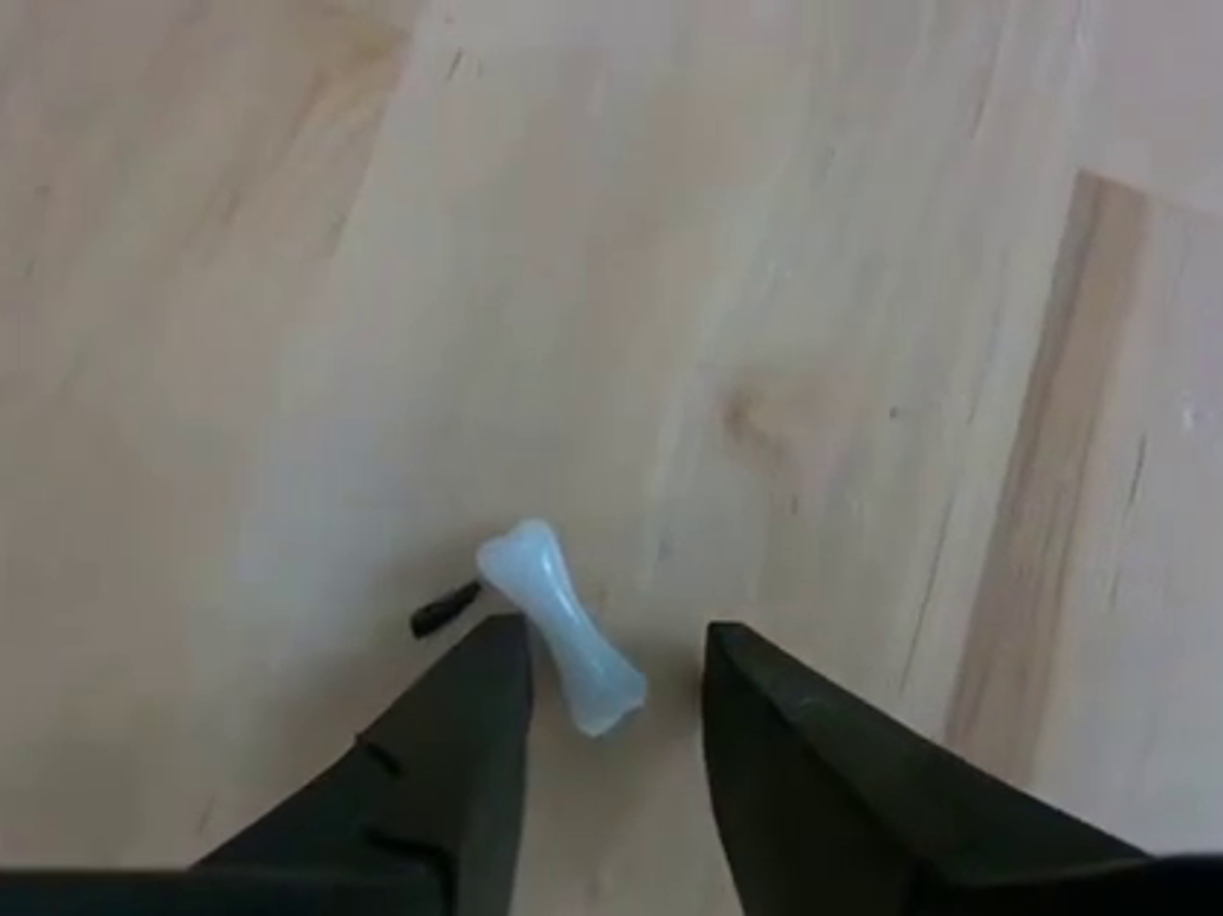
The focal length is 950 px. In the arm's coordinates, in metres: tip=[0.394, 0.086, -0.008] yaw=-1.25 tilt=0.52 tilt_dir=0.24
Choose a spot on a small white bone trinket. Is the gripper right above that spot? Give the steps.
Small white bone trinket: at (554, 627)
Spot straight below the gripper: (631, 677)
Offset right in the image: about -0.010 m
Offset up in the image: about 0.005 m
Image right, in the arm's axes = (cos(yaw), sin(yaw)) = (cos(-1.25), sin(-1.25)) = (0.315, -0.949)
Image up, in the arm's axes = (-sin(yaw), cos(yaw)) = (0.949, 0.315)
Move = offset right * image right + offset up * image up = -0.010 * (0.315, -0.949) + 0.005 * (0.949, 0.315) = (0.002, 0.011) m
Goal = tip + move = (0.394, 0.086) + (0.002, 0.011) = (0.396, 0.097) m
Distance to move = sqrt(0.002^2 + 0.011^2) = 0.011 m
Lined up (within 0.02 m)? 0.011 < 0.02, so yes
